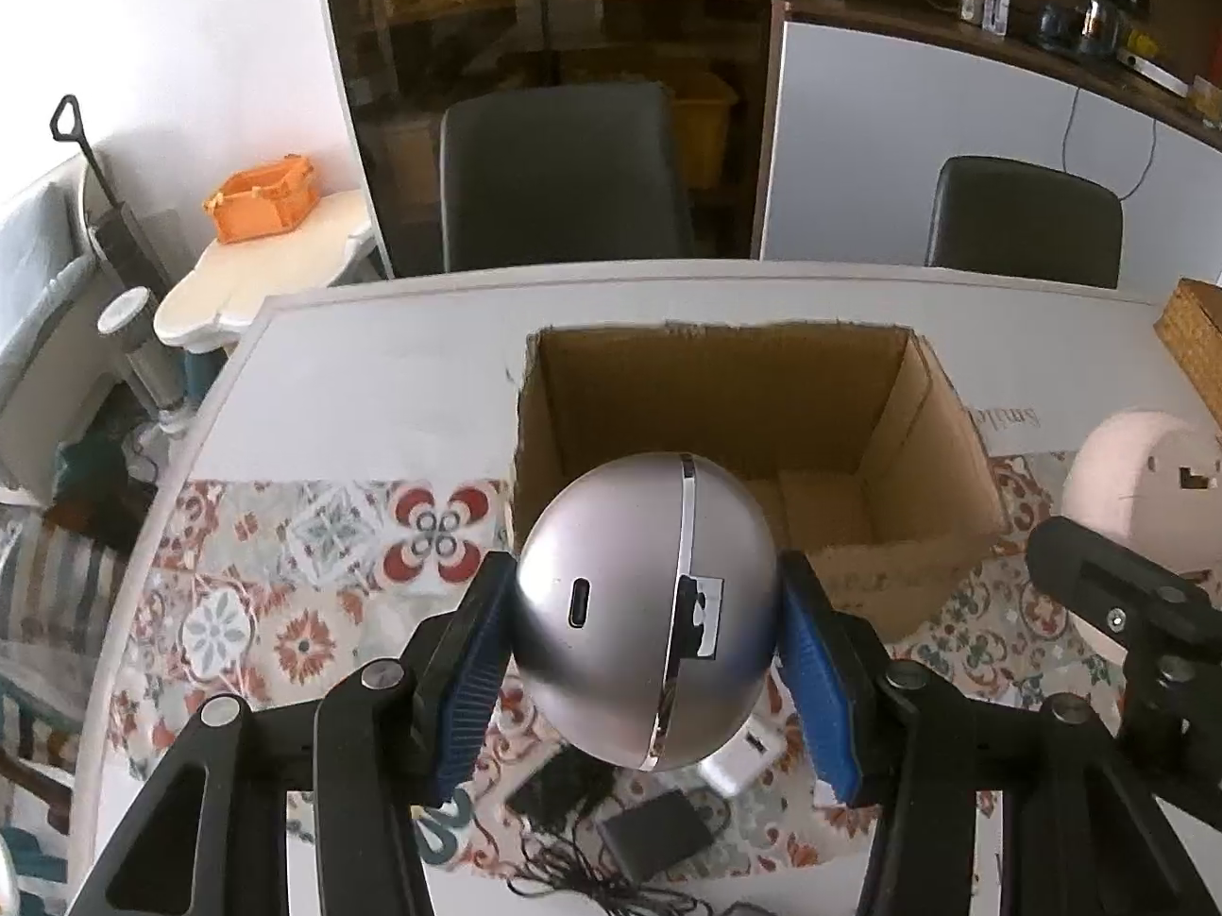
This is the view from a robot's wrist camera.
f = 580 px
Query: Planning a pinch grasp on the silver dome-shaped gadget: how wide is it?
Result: 1.8 inches.
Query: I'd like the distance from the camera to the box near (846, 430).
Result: 15.2 inches.
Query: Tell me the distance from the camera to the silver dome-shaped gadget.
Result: 3.8 inches.
